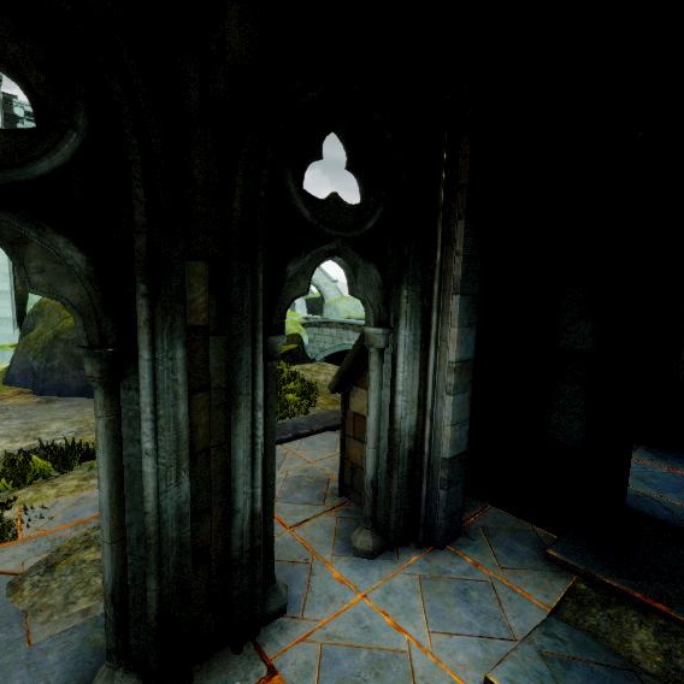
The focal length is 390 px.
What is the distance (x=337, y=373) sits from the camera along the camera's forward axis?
4.59 meters

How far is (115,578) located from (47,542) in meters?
2.21

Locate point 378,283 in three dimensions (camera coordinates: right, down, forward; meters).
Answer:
(0.33, -0.52, 3.41)

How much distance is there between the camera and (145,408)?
2.16 meters

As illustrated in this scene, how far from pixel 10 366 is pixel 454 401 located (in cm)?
1251

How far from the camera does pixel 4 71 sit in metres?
1.71

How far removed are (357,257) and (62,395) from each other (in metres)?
9.99

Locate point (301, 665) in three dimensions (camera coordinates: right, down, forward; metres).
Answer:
(-0.28, 2.23, 2.70)

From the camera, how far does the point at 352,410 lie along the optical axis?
180 inches

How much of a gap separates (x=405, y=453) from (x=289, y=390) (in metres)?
5.46

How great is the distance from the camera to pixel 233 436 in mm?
2511

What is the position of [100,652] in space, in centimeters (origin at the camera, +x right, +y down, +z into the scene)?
(-168, 216, 270)

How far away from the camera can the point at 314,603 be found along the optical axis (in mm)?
3212

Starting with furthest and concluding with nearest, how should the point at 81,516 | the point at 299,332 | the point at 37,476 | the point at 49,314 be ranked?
the point at 299,332, the point at 49,314, the point at 37,476, the point at 81,516

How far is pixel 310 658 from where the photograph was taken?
2750 mm

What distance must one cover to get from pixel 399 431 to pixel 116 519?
2.38 meters

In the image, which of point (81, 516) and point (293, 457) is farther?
point (293, 457)

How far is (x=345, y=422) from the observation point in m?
4.64

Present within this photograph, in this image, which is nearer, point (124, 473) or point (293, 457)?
point (124, 473)

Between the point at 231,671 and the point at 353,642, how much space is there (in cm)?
87

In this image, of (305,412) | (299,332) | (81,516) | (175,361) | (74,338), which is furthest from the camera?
(299,332)

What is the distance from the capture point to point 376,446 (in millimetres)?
3719

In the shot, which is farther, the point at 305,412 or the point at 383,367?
the point at 305,412
